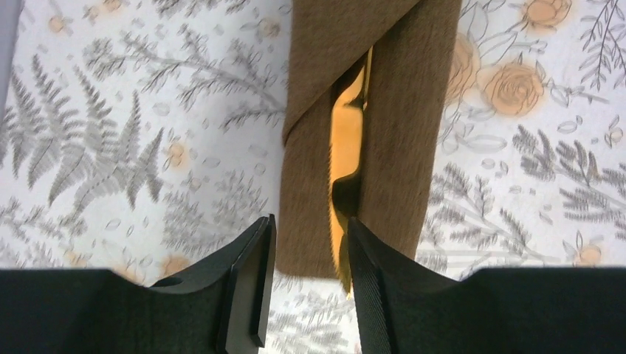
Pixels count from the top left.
<question>Which sits further from the lens, the spot at pixel <121, 96> or the spot at pixel <404, 209>? Answer in a sentence.</question>
<answer>Comparing the spot at pixel <121, 96> and the spot at pixel <404, 209>, the more distant object is the spot at pixel <121, 96>.</answer>
<question>please estimate depth for the spot at pixel <493, 256>
A rough figure will do. Answer in a sentence.</question>
<answer>The spot at pixel <493, 256> is at a depth of 7 inches.</answer>
<question>What is the depth value of the spot at pixel <597, 141>? A rough figure will do. Answer in a sentence.</question>
<answer>In camera coordinates, the spot at pixel <597, 141> has a depth of 6 inches.</answer>
<question>Could you tell me how far apart the spot at pixel <184, 260> and the spot at pixel <493, 256> really are? A rough figure will do. Answer in a sentence.</question>
<answer>A straight line from the spot at pixel <184, 260> to the spot at pixel <493, 256> would be 8 inches long.</answer>
<question>How far does the spot at pixel <58, 245> lie from the point of view of this shot? A rough figure will do. Answer in a sentence.</question>
<answer>The estimated depth of the spot at pixel <58, 245> from the camera is 9 inches.</answer>
<question>what is distance of the spot at pixel <184, 260> to the camera
A rough figure will do. Answer in a sentence.</question>
<answer>Measured from the camera, the spot at pixel <184, 260> is 9 inches away.</answer>
<question>distance from the spot at pixel <121, 96> to the spot at pixel <391, 336>? A rough figure will do. Answer in a sentence.</question>
<answer>The distance of the spot at pixel <121, 96> from the spot at pixel <391, 336> is about 8 inches.</answer>
